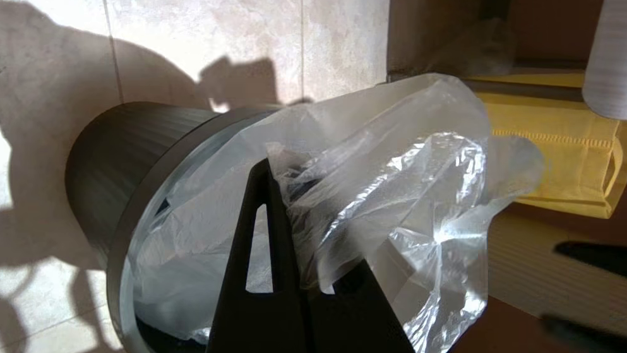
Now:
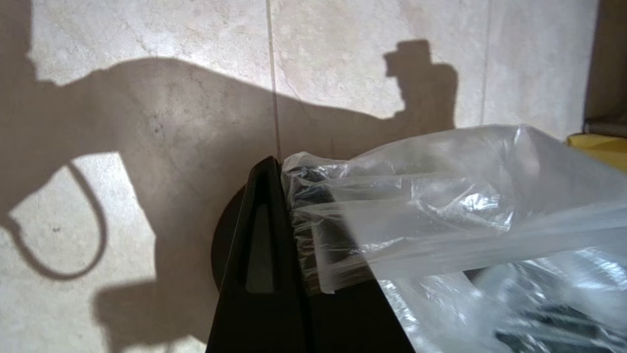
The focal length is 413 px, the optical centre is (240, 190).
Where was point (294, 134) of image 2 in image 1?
[134, 78]
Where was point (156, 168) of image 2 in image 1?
[2, 106]
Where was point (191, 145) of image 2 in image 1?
[35, 86]
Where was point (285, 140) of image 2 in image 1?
[125, 83]
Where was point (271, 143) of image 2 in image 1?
[113, 85]
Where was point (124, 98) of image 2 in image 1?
out of view
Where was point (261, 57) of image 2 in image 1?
[96, 8]
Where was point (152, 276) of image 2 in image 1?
[8, 204]
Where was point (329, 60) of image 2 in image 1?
[161, 13]
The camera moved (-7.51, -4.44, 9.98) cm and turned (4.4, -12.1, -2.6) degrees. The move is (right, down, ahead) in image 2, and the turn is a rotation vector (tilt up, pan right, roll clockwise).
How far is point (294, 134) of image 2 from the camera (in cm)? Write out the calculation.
Same point in image 1: (134, 78)
Lens distortion: small
With the camera's turn undone = (134, 78) rotated by (-4.4, 12.1, 2.6) degrees = (229, 112)
Shift in x = 229 - 294 = -65 px
Pixels from centre = 229 - 240 = -11 px
Depth = (focal length * move right - pixels from centre * move ahead) / shift = (413 * (-7.51) - (-11) * 9.98) / (-65) = (-3101.63 - (-109.78)) / (-65) = -2991.85 / (-65) = 46.0 cm
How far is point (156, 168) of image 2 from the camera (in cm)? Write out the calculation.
Same point in image 1: (2, 106)
Lens distortion: small
With the camera's turn undone = (2, 106) rotated by (-4.4, 12.1, 2.6) degrees = (112, 137)
Shift in x = 112 - 156 = -44 px
Pixels from centre = 112 - 240 = -128 px
Depth = (focal length * move right - pixels from centre * move ahead) / shift = (413 * (-7.51) - (-128) * 9.98) / (-44) = (-3101.63 - (-1277.44)) / (-44) = -1824.19 / (-44) = 41.5 cm
